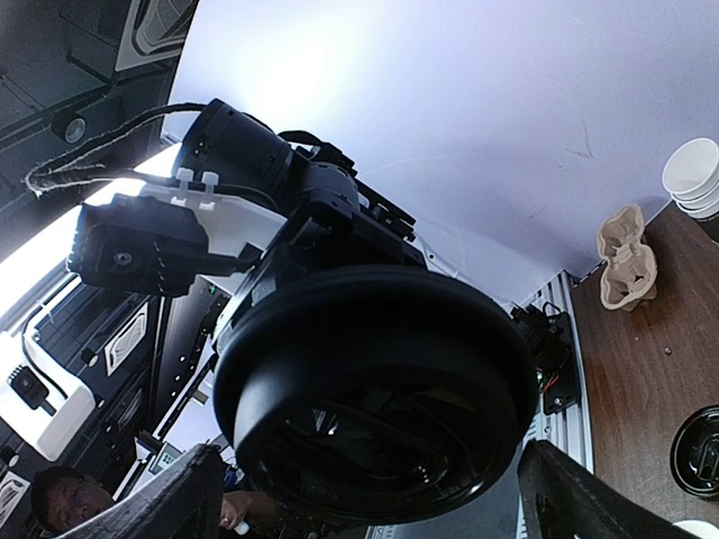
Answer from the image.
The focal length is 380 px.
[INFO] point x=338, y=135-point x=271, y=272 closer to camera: point x=271, y=272
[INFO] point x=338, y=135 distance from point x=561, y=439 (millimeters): 646
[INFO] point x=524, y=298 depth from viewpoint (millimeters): 788
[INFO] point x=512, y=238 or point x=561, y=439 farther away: point x=512, y=238
